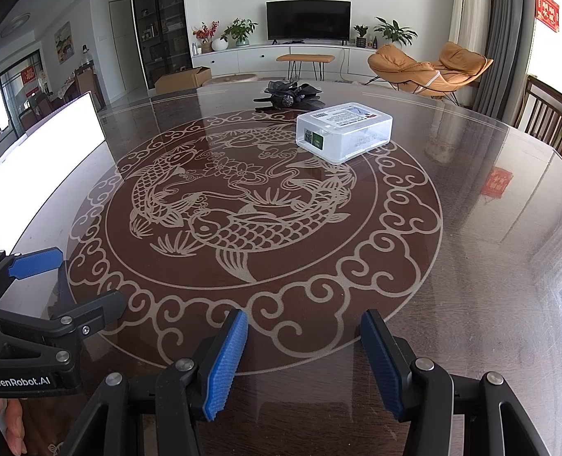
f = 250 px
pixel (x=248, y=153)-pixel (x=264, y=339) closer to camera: pixel (x=264, y=339)
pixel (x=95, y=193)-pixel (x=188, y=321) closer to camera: pixel (x=188, y=321)
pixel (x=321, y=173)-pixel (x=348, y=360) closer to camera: pixel (x=348, y=360)
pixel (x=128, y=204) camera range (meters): 0.21
